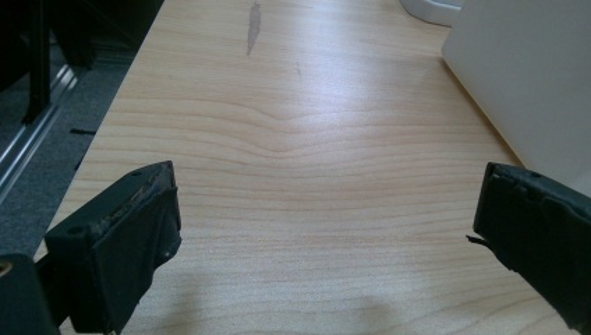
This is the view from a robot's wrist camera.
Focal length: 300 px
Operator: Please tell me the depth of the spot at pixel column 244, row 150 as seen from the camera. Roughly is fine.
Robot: ~19 centimeters.
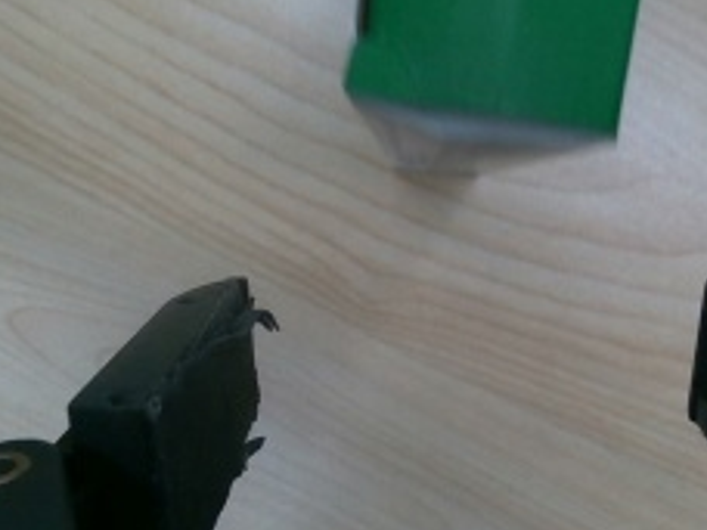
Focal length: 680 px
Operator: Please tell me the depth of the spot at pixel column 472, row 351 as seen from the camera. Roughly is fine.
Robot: ~21 centimeters.
